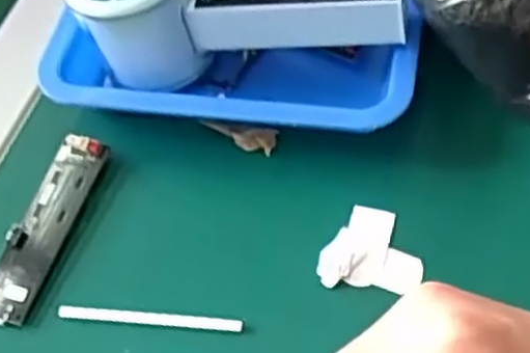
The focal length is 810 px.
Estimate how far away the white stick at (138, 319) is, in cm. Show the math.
Edge pixels: (57, 312), (243, 327)
Real size ≈ 7.7 cm
Apparent size = √((243 - 57)² + (327 - 312)²) = 187 px
Distance = focal length · real size / apparent size = 810 · 7.7 / 187 = 33.4 cm
